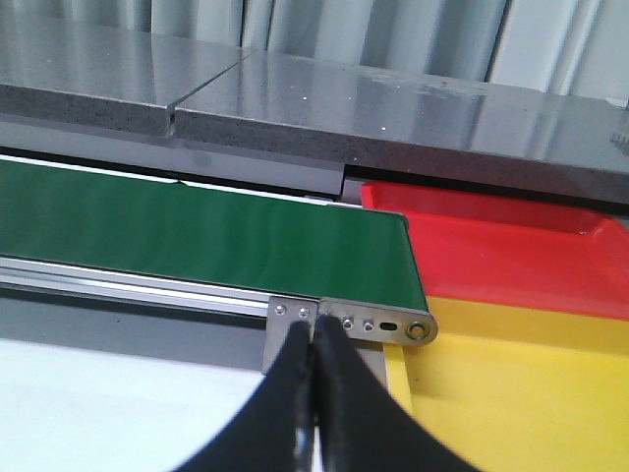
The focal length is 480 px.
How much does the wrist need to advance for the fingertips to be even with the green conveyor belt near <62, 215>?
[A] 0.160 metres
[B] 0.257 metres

[B] 0.257 metres

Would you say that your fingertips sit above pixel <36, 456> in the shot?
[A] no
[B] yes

[B] yes

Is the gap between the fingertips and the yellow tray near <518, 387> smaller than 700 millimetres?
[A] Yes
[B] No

[A] Yes

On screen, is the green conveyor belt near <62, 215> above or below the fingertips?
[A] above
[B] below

[A] above

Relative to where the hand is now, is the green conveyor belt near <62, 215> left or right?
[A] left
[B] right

[A] left

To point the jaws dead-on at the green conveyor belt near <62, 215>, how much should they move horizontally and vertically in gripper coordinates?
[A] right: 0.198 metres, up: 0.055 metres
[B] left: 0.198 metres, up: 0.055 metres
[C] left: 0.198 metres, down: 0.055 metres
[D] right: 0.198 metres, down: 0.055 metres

[C] left: 0.198 metres, down: 0.055 metres

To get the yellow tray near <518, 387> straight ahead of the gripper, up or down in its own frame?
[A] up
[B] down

[B] down

